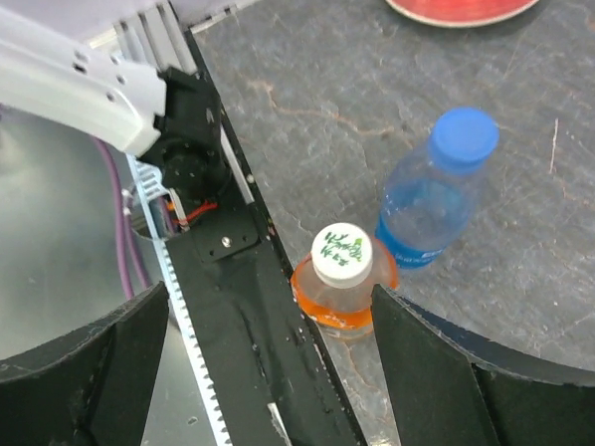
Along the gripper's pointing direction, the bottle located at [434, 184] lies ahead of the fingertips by 9.1 centimetres.
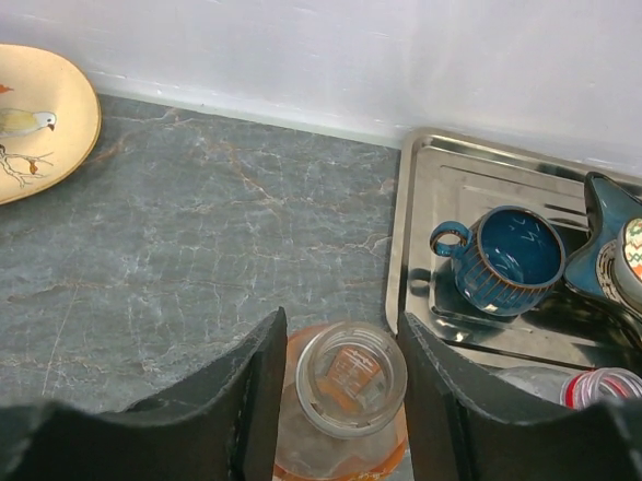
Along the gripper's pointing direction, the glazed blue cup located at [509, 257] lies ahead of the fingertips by 17.1 centimetres.
